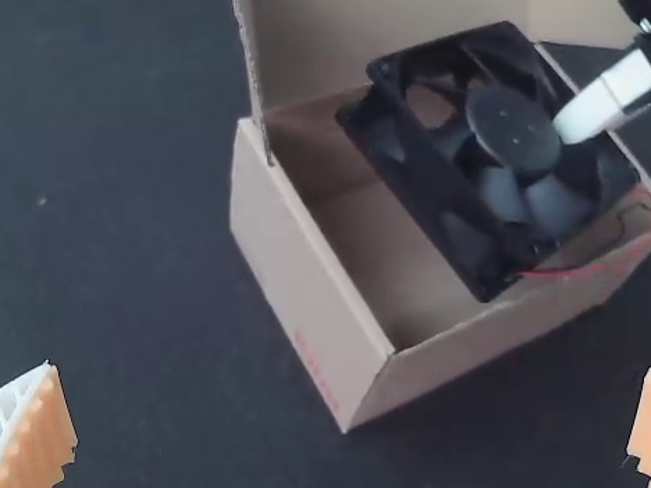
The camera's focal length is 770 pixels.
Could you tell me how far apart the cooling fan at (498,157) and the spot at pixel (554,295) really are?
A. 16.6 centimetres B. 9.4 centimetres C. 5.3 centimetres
B
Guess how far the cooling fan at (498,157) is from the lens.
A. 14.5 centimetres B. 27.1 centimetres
B
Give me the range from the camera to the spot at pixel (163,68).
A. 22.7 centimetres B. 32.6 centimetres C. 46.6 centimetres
C
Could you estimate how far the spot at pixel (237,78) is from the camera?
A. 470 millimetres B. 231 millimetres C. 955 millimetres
A
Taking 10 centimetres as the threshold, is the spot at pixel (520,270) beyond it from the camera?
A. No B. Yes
B
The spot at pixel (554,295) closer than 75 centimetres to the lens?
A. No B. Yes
B
